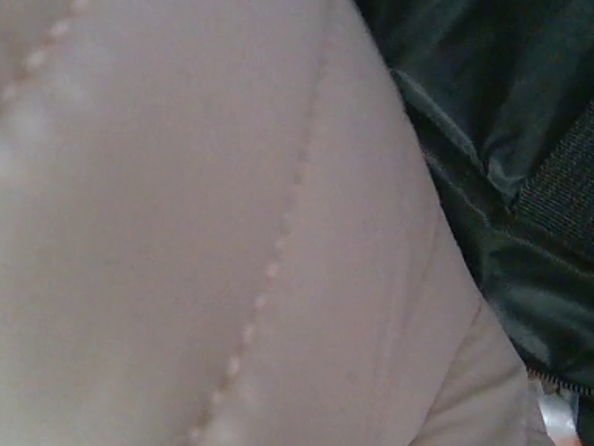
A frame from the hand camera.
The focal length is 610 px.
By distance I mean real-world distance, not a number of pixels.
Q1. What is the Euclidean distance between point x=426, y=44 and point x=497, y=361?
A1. 14.3cm.

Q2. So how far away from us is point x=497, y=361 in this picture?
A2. 12.3cm.

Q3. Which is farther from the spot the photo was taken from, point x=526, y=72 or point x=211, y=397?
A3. Point x=526, y=72.

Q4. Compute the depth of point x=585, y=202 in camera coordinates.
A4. 20.3cm.

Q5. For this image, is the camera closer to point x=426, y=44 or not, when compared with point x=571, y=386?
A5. Nope.

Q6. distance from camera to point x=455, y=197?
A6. 22.6cm.

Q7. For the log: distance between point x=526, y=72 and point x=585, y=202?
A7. 5.1cm.

